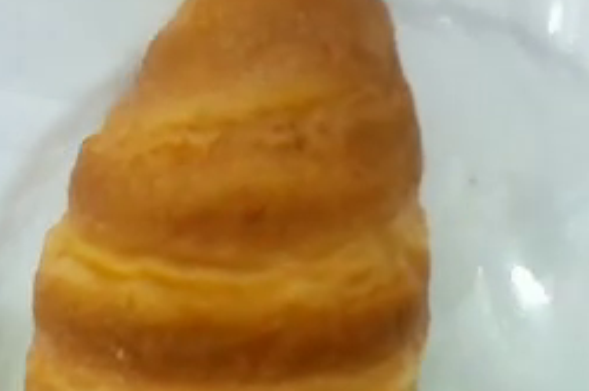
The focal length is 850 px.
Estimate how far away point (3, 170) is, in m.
0.15
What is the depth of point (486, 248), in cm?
14.9
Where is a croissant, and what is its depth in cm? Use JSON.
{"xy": [232, 281], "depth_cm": 11.6}
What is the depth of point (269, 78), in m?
0.12
